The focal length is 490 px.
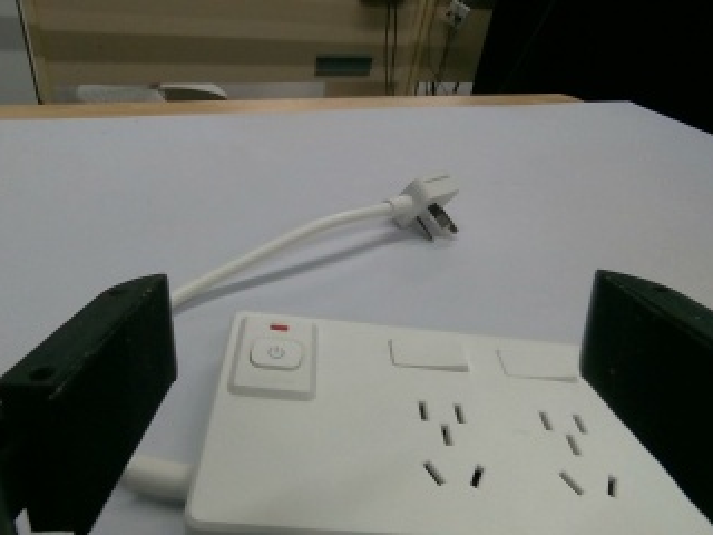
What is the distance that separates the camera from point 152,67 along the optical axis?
132.6 cm

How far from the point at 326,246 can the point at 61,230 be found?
0.490 ft

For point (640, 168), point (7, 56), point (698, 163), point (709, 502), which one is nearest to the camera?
point (709, 502)

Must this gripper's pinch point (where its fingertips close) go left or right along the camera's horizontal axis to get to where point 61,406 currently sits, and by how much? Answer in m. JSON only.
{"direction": "left", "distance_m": 0.041}

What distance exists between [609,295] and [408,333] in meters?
0.11

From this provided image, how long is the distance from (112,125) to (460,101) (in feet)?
1.51

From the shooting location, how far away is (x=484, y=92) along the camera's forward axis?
164.5cm

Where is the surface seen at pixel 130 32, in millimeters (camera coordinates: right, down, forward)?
(-602, -626, 1244)

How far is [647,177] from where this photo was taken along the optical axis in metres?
0.47

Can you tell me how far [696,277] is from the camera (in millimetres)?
331

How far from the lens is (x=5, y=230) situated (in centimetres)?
25.0

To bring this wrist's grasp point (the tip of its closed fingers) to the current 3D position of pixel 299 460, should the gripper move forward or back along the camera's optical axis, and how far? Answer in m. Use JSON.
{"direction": "forward", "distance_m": 0.030}

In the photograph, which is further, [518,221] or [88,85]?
[88,85]

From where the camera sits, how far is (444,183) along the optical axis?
306mm

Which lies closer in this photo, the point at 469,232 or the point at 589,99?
the point at 469,232

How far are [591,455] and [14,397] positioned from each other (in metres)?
0.17

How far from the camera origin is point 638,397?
0.09 meters

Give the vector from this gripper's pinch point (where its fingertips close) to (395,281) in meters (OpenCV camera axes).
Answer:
(0.019, 0.000, 0.157)

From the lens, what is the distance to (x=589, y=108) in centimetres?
66.0

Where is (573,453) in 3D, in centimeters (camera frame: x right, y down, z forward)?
(7.1, 6.1, 16.3)

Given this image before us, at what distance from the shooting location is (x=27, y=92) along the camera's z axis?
3.844 feet

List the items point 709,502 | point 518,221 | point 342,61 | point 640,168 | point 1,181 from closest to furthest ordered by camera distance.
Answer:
point 709,502
point 1,181
point 518,221
point 640,168
point 342,61

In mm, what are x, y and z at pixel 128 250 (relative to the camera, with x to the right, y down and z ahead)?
(-123, -9, 253)

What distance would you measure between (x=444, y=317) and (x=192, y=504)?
15.8 cm

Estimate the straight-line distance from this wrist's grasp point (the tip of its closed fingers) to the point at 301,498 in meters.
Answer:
0.06

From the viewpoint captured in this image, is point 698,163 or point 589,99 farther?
point 589,99

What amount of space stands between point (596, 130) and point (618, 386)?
569 mm
